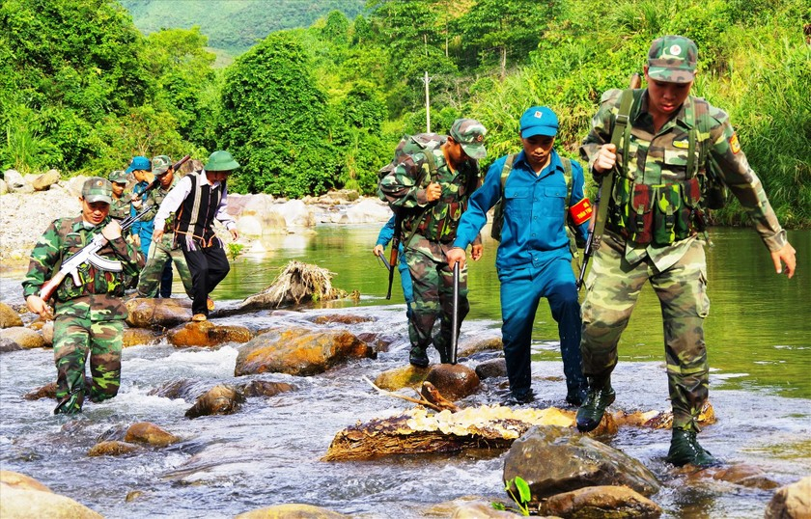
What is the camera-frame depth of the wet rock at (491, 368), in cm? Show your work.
Edges: (475, 371), (506, 366)
Real span across the view: about 25.2 cm
Apparent span = sqrt((506 - 475)^2 + (371 - 366)^2) = 31 px
Focal length: about 1050 px
Distance from the camera = focal length * real span / apparent span = 1050 * 25.2 / 31 = 853.5 cm
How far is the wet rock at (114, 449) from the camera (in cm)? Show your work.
Edges: (88, 450), (140, 448)
Real span across the view: about 34.1 cm
Apparent span = sqrt((140 - 88)^2 + (450 - 448)^2) = 52 px
Distance from the camera = focal length * real span / apparent span = 1050 * 34.1 / 52 = 688.6 cm
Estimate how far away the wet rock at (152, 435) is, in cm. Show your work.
Edges: (126, 431), (179, 439)
Real span across the view: about 36.5 cm
Apparent span = sqrt((179 - 126)^2 + (439 - 431)^2) = 54 px
Distance from the camera = focal length * real span / apparent span = 1050 * 36.5 / 54 = 709.7 cm
